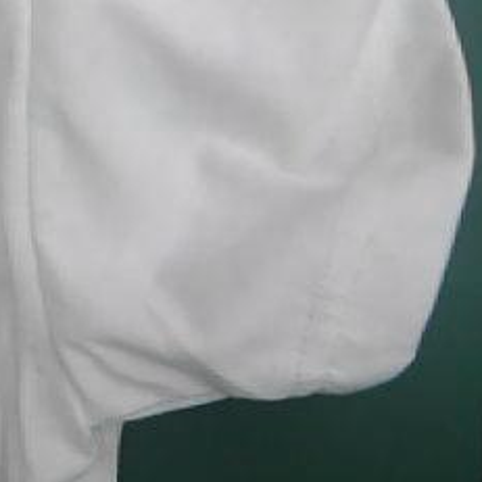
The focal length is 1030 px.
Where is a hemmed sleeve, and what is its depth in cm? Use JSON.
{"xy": [247, 115], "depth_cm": 22.7}
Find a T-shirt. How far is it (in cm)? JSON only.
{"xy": [1, 80], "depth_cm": 22.3}
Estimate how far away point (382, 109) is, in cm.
22.6
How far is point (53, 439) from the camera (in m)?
0.22
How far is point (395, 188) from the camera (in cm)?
22.9
